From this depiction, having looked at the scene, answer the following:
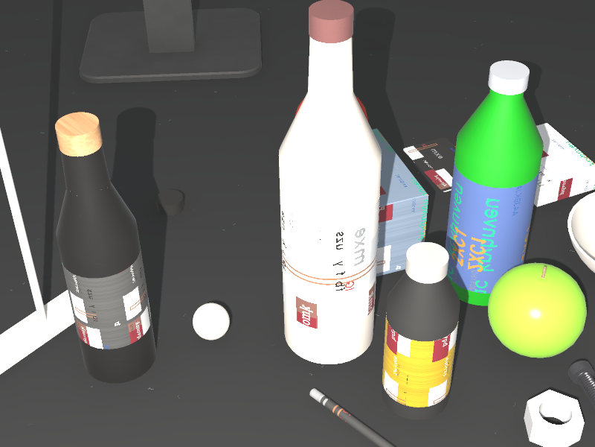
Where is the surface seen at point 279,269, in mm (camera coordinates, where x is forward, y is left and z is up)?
(900, 17, -42)

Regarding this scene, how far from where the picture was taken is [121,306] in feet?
2.445

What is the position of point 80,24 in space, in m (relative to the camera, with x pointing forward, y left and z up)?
(1.283, 0.285, 0.262)

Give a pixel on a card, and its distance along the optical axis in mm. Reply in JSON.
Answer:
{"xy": [435, 161], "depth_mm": 1028}

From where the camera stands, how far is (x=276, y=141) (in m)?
1.062

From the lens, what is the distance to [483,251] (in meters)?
0.820

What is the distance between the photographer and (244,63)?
1.176 meters

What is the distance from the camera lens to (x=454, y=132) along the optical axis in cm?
107.2

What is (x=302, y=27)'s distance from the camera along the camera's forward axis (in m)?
1.266

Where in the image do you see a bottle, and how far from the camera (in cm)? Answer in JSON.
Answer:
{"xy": [102, 259], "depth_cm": 71.2}

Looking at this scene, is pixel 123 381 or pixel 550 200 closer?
pixel 123 381

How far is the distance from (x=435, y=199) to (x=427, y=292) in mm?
301

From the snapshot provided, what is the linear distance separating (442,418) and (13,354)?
353 millimetres

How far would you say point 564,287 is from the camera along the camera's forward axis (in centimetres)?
77.2

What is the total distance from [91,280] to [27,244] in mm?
91

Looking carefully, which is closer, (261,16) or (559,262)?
(559,262)

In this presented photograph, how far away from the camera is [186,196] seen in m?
0.988

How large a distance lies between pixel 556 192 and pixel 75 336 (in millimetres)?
482

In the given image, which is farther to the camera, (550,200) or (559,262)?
(550,200)
